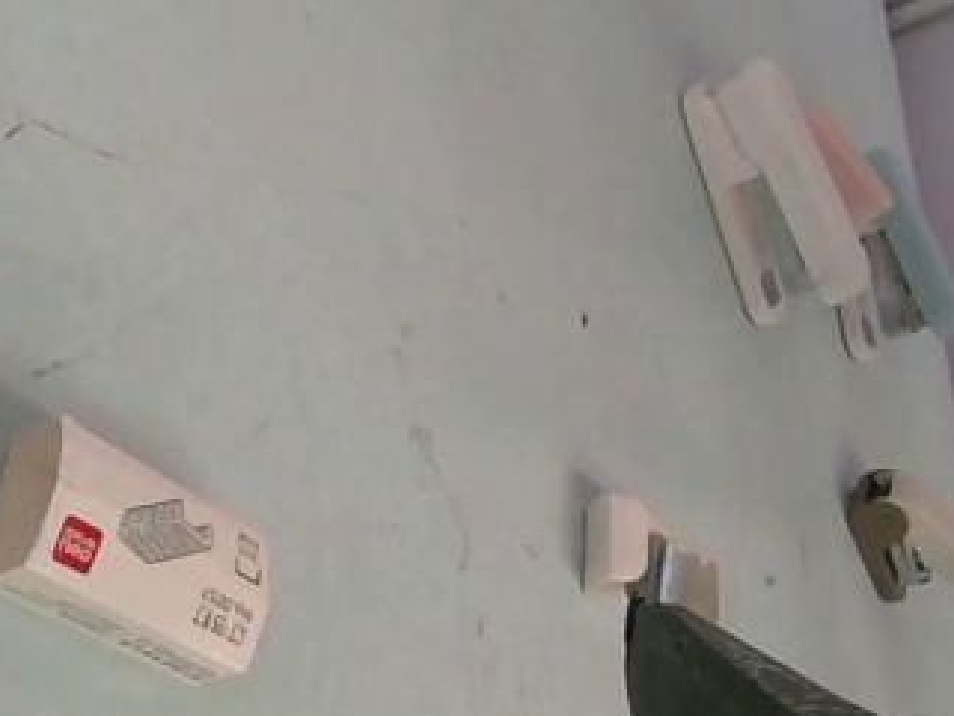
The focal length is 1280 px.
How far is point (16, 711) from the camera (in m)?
0.224
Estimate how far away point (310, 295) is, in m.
0.311
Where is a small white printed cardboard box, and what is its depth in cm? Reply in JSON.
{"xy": [111, 548], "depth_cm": 22.4}
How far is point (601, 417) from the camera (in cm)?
41.9
